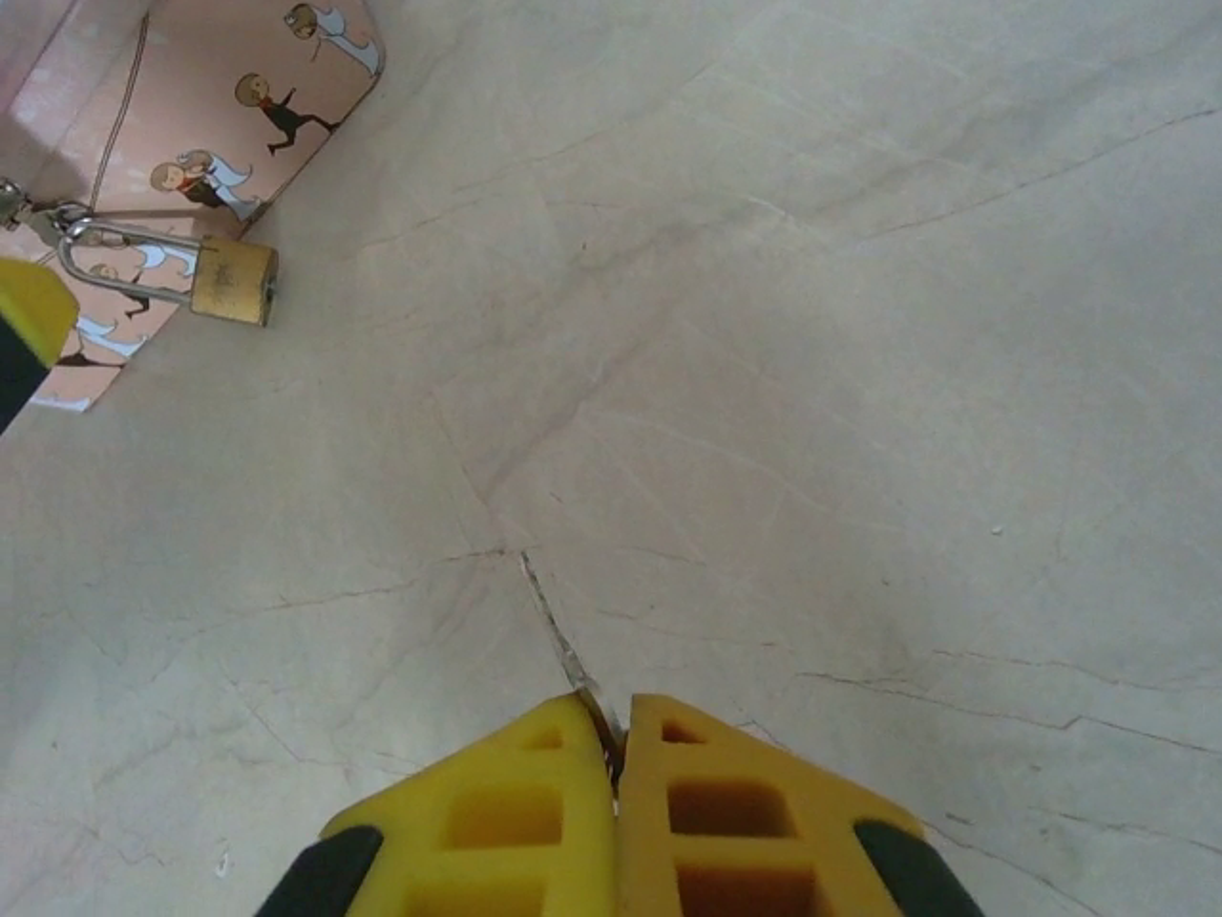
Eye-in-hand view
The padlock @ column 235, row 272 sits 10.9 in from the camera.
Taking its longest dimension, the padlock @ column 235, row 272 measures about 3.2 in.
